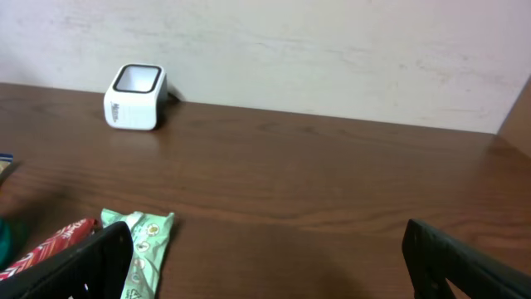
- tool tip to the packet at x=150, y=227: 20 cm.
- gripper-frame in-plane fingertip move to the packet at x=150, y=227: 11 cm left, 11 cm down.
